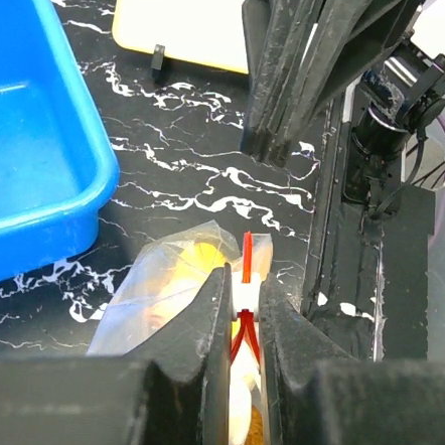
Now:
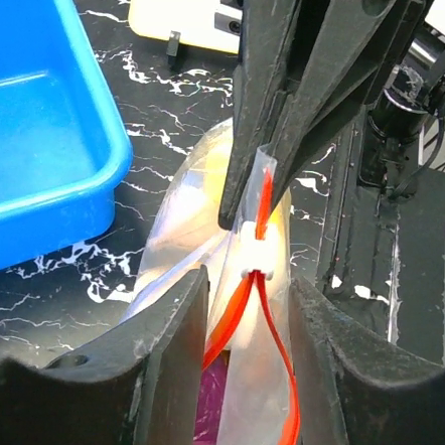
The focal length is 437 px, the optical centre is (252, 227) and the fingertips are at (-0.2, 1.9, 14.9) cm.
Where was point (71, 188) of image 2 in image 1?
[56, 208]
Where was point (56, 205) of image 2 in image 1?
[41, 225]
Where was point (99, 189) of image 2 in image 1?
[85, 209]
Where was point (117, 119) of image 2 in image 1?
[102, 133]
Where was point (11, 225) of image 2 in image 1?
out of view
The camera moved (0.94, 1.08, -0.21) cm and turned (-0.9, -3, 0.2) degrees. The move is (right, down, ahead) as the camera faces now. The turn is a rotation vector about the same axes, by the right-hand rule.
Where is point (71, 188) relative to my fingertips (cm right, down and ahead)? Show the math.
In image 1: (56, 208)
Lens distortion: small
With the camera's turn undone = (56, 208) rotated by (0.9, 3, -0.2) degrees = (83, 202)
Parallax in y = 202 - 188 = 14 px
Pixels from centre = 202 - 227 = -25 px
Depth = (focal length * move down - pixels from centre * move ahead) / parallax = (437 * 1.08 - (-25) * (-0.21)) / 14 = (471.96 - 5.25) / 14 = 466.71 / 14 = 33.3 cm
Right of the camera = (x - centre x) * depth / focal length = (71 - 252) * 33.3 / 437 = -13.8 cm
Down from the camera = (y - centre y) * depth / focal length = (188 - 227) * 33.3 / 437 = -3.0 cm
Offset = (right, down, depth) - fingertips = (-13.8, -3.0, 33.3) - (-0.2, 1.9, 14.9) = (-13.6, -4.9, 18.4) cm
Between the fingers? no
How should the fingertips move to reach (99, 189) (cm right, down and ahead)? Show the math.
In image 1: (85, 209)
Lens distortion: small
With the camera's turn undone = (85, 209) rotated by (0.9, 3, -0.2) degrees = (111, 203)
Parallax in y = 203 - 189 = 14 px
Pixels from centre = 203 - 227 = -24 px
Depth = (focal length * move down - pixels from centre * move ahead) / parallax = (437 * 1.08 - (-24) * (-0.21)) / 14 = (471.96 - 5.04) / 14 = 466.92 / 14 = 33.4 cm
Right of the camera = (x - centre x) * depth / focal length = (99 - 252) * 33.4 / 437 = -11.7 cm
Down from the camera = (y - centre y) * depth / focal length = (189 - 227) * 33.4 / 437 = -2.9 cm
Offset = (right, down, depth) - fingertips = (-11.7, -2.9, 33.4) - (-0.2, 1.9, 14.9) = (-11.5, -4.8, 18.5) cm
Between the fingers? no
